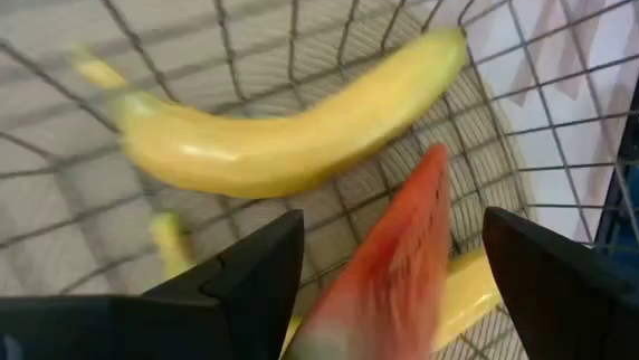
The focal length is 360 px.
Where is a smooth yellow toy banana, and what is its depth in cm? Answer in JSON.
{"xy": [229, 157], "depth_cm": 15.3}
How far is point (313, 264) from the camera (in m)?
0.20
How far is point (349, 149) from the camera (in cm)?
16.9
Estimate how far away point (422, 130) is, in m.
0.22
